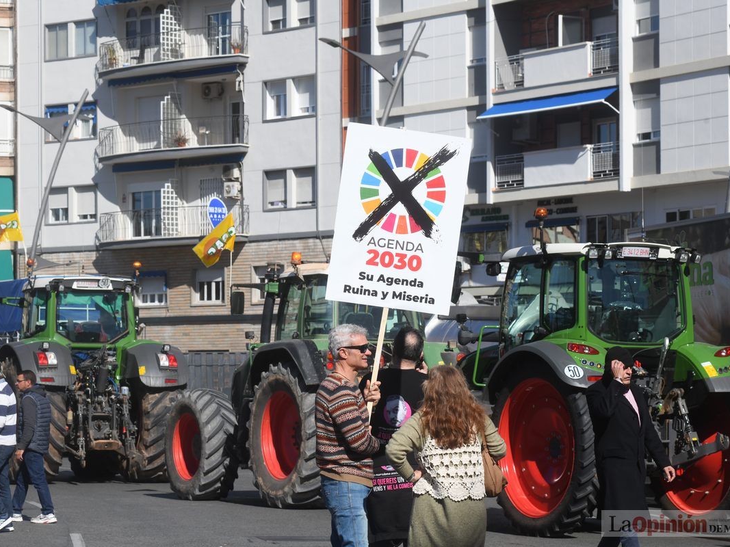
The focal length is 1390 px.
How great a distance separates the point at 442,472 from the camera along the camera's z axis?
274 inches

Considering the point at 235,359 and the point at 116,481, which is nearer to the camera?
the point at 116,481

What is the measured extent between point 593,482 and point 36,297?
34.5ft

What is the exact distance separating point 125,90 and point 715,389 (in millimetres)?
36832

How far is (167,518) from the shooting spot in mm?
13498

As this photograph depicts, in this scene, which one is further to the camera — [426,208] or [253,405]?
[253,405]

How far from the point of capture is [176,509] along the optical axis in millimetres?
14460

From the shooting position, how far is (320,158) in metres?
41.3

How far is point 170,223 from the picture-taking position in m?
44.3

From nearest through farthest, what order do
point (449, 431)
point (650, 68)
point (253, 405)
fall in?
point (449, 431) → point (253, 405) → point (650, 68)

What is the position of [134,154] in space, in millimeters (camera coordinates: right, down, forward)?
(-7375, -3819, 44368)

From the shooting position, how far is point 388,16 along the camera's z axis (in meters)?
39.1

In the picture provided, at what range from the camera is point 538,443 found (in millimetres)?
12120

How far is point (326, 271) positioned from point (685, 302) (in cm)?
409

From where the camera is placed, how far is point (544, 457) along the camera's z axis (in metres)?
12.0

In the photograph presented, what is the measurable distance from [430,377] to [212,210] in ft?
110

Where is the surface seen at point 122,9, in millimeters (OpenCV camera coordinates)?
(-8131, -8852, 46433)

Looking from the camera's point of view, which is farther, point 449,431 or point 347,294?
point 347,294

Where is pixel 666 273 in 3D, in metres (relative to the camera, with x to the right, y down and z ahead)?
(2.73, 0.00, 12.58)

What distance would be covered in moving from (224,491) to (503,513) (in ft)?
13.4

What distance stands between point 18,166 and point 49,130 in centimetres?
1186

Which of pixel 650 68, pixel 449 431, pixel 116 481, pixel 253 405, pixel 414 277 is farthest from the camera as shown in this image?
pixel 650 68

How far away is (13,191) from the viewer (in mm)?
47977
